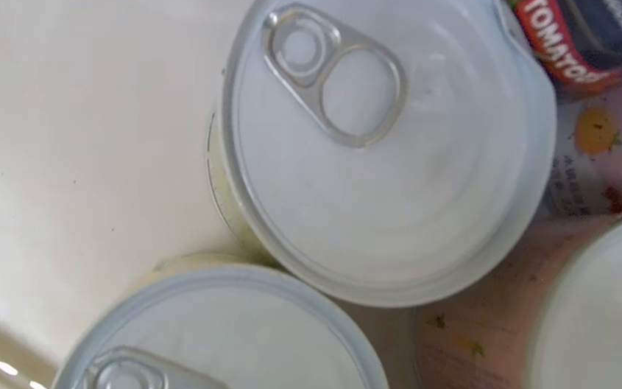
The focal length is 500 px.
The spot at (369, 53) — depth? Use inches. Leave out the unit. 4.5
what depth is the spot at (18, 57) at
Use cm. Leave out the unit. 14.7
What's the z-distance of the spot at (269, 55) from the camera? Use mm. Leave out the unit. 108
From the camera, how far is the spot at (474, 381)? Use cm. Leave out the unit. 13.7
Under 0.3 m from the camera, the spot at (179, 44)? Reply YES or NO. YES.
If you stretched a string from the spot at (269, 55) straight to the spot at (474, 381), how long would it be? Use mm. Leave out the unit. 95
